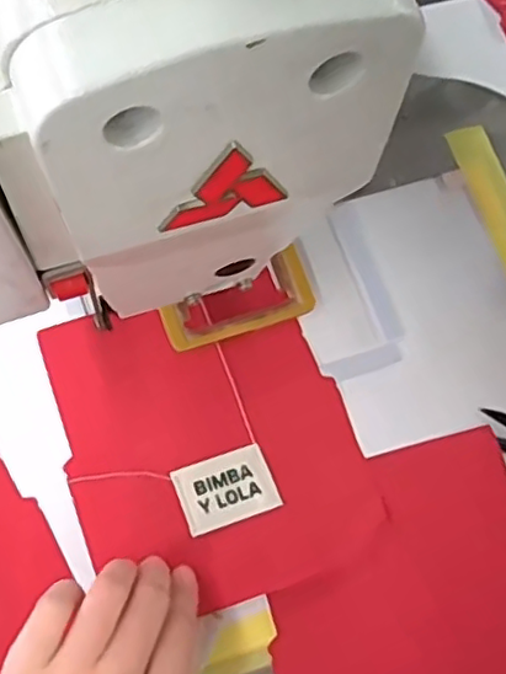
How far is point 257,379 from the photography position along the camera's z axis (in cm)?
39.0

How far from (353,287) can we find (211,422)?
0.114 meters

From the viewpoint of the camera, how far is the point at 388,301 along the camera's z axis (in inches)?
16.50

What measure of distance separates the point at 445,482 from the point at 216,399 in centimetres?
12.8

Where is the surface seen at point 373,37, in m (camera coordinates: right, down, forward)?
(0.026, -0.067, 0.164)

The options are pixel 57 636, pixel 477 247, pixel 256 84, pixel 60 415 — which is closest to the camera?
pixel 256 84

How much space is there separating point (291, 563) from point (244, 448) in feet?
0.204

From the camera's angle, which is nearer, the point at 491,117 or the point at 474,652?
the point at 474,652

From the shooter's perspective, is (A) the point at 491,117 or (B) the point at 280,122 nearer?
(B) the point at 280,122

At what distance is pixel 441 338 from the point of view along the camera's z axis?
0.418m

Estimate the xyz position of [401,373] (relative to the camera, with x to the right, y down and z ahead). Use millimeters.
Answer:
(80, 20, 409)

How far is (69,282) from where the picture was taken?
25.1 centimetres

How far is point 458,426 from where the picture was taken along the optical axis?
405mm

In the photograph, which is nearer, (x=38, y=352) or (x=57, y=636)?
(x=57, y=636)

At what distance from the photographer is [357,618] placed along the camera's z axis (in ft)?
1.234

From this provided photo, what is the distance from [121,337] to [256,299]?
0.252 feet

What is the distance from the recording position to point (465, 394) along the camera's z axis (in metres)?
0.411

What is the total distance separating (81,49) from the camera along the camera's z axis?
0.144 metres

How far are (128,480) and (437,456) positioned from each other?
16.5 cm

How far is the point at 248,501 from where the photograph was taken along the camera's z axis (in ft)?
1.225

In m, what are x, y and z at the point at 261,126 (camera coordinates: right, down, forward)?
(0.002, -0.053, 0.181)

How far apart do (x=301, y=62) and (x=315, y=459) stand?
0.849ft

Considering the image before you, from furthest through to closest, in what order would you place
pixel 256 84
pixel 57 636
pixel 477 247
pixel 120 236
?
pixel 477 247 > pixel 57 636 > pixel 120 236 > pixel 256 84
